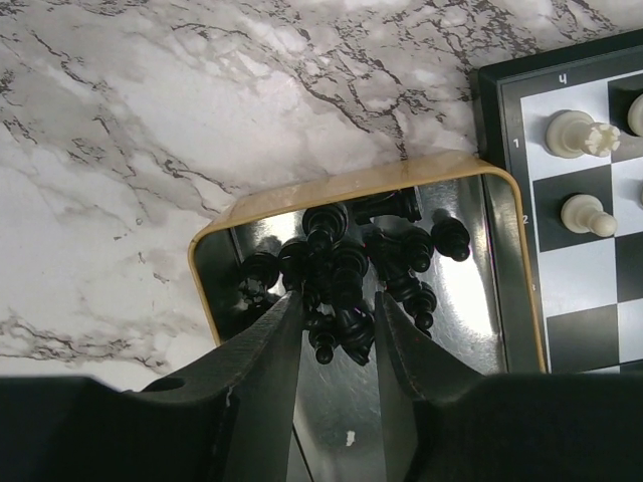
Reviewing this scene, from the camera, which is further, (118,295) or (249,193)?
(118,295)

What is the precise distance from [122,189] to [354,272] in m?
0.110

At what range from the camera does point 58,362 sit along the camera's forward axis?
0.763 feet

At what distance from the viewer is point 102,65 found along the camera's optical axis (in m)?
0.185

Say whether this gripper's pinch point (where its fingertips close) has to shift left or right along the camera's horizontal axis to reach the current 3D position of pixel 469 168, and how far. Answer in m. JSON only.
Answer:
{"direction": "right", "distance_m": 0.042}

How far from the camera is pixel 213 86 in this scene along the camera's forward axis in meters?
0.184

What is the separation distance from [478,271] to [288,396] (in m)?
0.119

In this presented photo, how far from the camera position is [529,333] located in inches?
6.76

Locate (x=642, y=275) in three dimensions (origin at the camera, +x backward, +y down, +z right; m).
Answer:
(-0.175, 0.015, 0.139)

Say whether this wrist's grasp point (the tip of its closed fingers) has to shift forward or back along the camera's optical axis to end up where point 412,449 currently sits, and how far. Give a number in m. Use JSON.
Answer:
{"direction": "back", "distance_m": 0.095}

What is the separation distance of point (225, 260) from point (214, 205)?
0.029 m

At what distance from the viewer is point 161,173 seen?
0.646 feet

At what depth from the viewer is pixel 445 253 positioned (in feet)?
0.616

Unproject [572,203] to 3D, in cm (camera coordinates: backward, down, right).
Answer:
(-16.5, -1.5, 10.0)

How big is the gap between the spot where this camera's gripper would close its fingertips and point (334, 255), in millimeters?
34

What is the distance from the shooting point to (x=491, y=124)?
164 mm

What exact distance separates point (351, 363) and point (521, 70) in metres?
0.151

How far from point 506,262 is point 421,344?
4.03 inches

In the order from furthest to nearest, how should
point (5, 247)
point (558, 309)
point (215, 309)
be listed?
point (5, 247) > point (558, 309) > point (215, 309)

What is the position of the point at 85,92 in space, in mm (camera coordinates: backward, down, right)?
(-189, -62, -97)

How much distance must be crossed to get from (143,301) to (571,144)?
200mm

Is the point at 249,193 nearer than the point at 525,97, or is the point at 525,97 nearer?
the point at 525,97

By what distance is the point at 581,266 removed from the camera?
0.177 m

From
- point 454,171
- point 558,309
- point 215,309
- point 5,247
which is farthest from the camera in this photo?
point 5,247

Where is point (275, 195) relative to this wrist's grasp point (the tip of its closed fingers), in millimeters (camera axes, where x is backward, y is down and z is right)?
(-26, -39, -24)

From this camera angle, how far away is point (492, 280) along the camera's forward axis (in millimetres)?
196
